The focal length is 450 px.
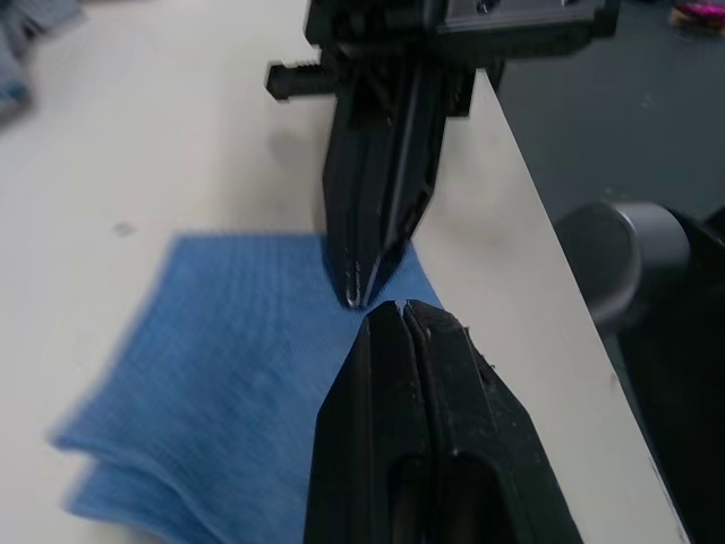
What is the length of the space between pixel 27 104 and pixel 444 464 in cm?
25.7

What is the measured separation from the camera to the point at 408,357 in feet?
0.233

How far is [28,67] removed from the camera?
0.235 metres

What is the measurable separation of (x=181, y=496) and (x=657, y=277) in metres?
0.304

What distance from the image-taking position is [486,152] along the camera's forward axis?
0.618 ft

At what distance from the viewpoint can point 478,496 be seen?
5.6 cm

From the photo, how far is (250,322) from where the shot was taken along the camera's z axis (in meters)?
0.133

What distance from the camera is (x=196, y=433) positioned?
10.8 centimetres

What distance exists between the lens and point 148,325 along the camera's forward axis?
0.444 feet

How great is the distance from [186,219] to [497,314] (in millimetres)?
115

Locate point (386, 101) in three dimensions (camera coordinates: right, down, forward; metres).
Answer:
(0.007, -0.052, 0.139)

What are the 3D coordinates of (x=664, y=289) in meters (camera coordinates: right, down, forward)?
(0.197, 0.013, 0.288)

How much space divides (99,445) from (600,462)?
0.419 ft

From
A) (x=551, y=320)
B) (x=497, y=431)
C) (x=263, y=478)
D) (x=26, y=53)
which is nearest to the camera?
(x=497, y=431)

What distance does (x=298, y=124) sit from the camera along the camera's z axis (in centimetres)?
19.9

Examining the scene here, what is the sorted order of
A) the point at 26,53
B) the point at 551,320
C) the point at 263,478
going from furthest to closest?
the point at 26,53, the point at 551,320, the point at 263,478

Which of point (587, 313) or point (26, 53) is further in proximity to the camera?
point (26, 53)

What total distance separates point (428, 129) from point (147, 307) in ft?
0.336

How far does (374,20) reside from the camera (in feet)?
0.412

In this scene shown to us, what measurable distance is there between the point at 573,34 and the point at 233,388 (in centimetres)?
12.4

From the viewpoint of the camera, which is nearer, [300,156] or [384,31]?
[384,31]

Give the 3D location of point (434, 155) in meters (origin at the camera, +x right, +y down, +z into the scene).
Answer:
(0.022, -0.035, 0.137)

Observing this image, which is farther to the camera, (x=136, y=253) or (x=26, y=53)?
(x=26, y=53)
